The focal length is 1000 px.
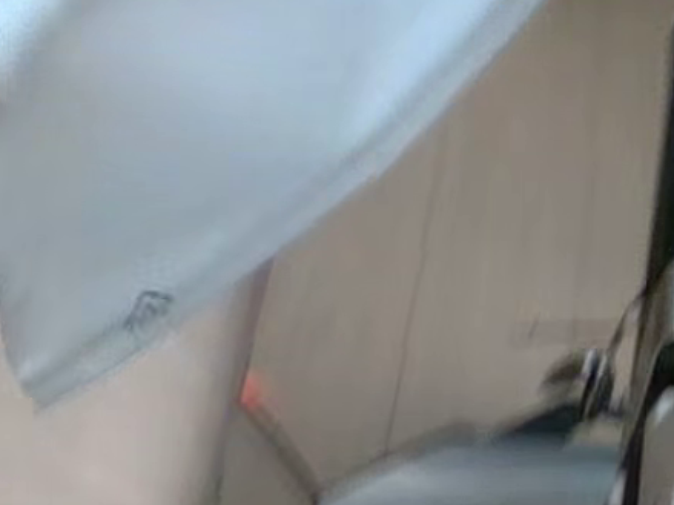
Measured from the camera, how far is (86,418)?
0.32 metres

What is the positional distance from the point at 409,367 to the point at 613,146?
0.46m

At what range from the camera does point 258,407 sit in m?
1.11

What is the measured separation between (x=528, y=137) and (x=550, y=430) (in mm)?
565

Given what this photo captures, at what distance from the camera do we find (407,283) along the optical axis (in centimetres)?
122.0

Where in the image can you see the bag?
(247, 65)

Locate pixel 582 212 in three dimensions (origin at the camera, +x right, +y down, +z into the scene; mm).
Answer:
(316, -51, 1322)

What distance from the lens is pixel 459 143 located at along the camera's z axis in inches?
53.03

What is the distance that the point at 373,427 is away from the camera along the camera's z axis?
111.7cm

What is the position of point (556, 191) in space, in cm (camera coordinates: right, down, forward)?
(28.4, -7.9, 133.1)

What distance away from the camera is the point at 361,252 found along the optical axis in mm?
1231

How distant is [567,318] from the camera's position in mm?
1234

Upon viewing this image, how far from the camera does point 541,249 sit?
4.203ft
